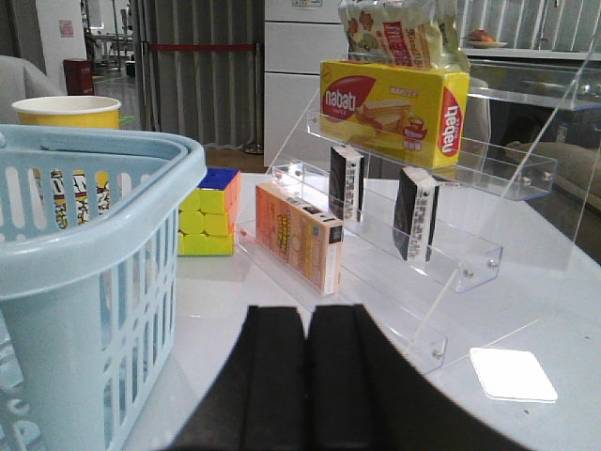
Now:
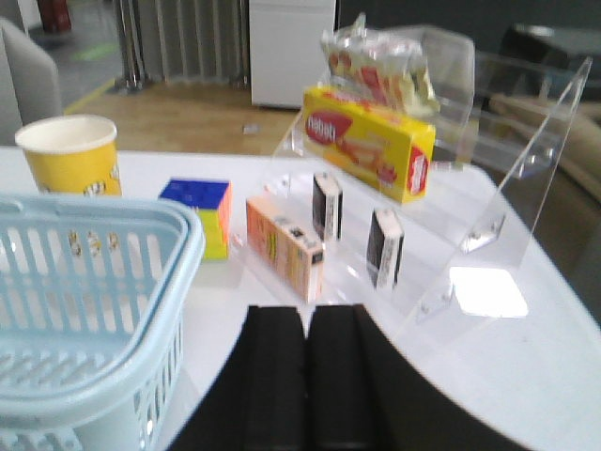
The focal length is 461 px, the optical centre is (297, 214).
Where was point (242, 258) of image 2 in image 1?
[249, 253]
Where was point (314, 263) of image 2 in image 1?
[331, 242]
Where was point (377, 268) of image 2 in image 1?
[407, 233]
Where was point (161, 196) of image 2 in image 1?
hidden
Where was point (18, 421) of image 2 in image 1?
out of view
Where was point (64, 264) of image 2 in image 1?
[43, 213]
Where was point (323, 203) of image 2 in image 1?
[342, 172]
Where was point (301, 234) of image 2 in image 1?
[317, 212]
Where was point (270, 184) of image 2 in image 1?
[282, 174]
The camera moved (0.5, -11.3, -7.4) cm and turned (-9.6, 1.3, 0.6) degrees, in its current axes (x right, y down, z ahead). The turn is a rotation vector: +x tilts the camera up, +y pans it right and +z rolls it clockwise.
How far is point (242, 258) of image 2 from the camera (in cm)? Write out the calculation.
Same point in image 1: (249, 253)
Lens distortion: small
Without the rotation = (249, 253) rotated by (9.6, -1.3, -0.6) degrees = (238, 176)
Shift in y = 176 - 258 = -82 px
Pixels from centre = 176 - 214 = -38 px
Depth = (focal length × move down - pixels from centre × move ahead) / shift = (461 × (-11.3) - (-38) × (-7.4)) / (-82) = (-5209.3 - 281.2) / (-82) = -5490.5 / (-82) = 67.0 cm
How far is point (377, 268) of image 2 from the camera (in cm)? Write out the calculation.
Same point in image 1: (407, 233)
Lens distortion: small
Without the rotation = (407, 233) rotated by (9.6, -1.3, -0.6) degrees = (397, 154)
Shift in y = 154 - 268 = -114 px
Pixels from centre = 154 - 214 = -60 px
Depth = (focal length × move down - pixels from centre × move ahead) / shift = (461 × (-11.3) - (-60) × (-7.4)) / (-114) = (-5209.3 - 444) / (-114) = -5653.3 / (-114) = 49.6 cm
